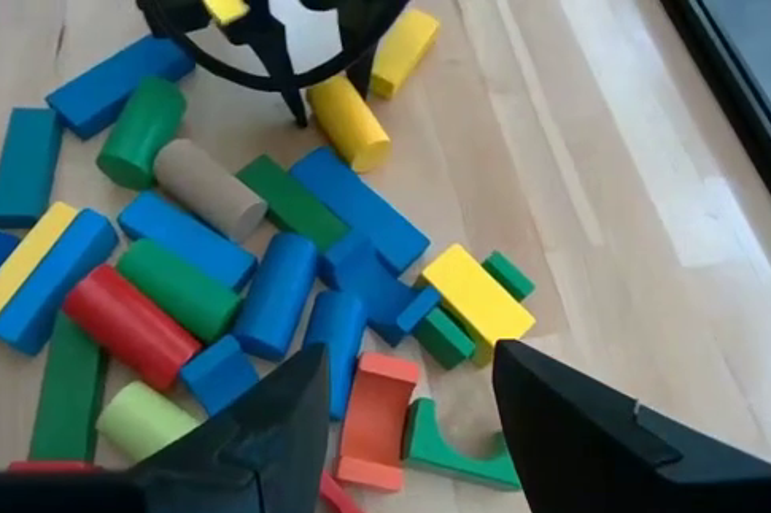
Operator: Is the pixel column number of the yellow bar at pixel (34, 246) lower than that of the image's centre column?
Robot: Yes
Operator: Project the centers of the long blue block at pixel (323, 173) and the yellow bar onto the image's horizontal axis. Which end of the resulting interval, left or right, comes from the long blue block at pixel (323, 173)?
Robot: Right
